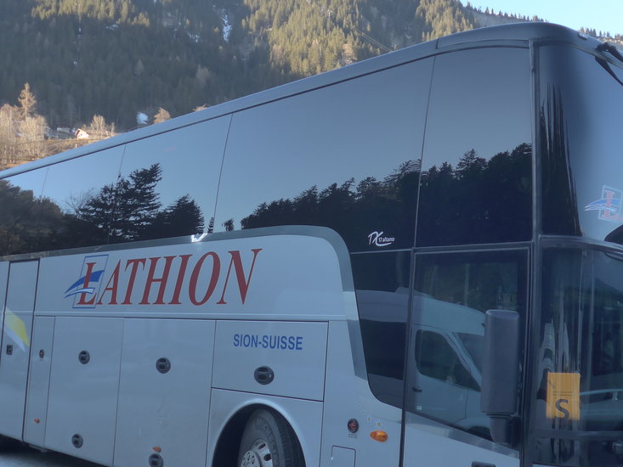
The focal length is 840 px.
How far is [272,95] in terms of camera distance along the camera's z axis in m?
7.37

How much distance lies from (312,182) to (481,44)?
1747 mm

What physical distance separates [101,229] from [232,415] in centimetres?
330

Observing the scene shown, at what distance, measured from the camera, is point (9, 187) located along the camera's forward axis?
456 inches

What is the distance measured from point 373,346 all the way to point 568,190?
5.63ft

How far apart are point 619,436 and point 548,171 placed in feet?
5.22

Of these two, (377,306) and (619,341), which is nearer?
(619,341)

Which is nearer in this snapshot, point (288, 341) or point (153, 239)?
point (288, 341)

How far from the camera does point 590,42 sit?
5345 millimetres

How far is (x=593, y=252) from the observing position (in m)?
4.80

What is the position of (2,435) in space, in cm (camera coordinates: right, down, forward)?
(-408, 267, 1101)

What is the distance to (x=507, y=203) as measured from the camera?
5.03m

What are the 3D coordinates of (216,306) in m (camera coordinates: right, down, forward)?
(-0.84, 0.65, 7.37)

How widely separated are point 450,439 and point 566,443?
0.76 m

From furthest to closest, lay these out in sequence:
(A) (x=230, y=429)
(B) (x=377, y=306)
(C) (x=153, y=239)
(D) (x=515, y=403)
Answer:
(C) (x=153, y=239) > (A) (x=230, y=429) > (B) (x=377, y=306) > (D) (x=515, y=403)

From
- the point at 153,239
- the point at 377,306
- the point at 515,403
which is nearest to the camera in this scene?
the point at 515,403

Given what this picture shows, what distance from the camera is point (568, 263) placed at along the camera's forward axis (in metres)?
4.74

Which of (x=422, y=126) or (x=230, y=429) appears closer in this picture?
(x=422, y=126)

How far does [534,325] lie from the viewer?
471 centimetres

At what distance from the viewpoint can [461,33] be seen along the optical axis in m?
5.77

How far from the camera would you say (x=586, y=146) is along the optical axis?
4949 millimetres

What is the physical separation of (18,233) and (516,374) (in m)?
8.23

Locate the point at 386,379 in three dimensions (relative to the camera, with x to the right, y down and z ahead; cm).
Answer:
(50, 99, 556)
